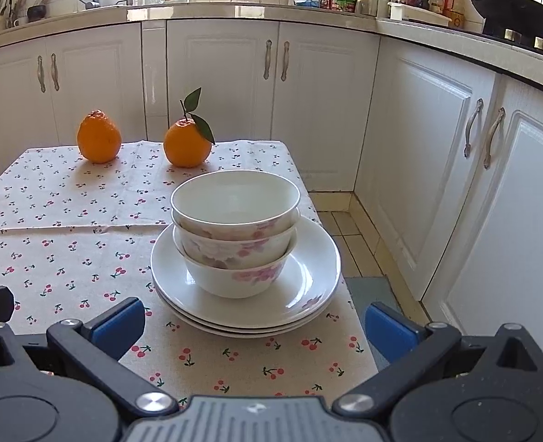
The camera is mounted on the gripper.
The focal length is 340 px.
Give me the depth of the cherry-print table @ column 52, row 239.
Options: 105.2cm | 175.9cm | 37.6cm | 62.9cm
37.6cm
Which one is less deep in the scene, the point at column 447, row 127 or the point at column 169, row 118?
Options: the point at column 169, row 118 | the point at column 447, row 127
the point at column 447, row 127
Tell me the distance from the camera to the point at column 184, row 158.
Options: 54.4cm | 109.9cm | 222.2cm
54.4cm
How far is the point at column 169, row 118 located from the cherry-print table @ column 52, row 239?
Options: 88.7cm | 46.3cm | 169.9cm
88.7cm
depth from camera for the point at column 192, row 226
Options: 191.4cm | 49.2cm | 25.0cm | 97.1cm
25.0cm
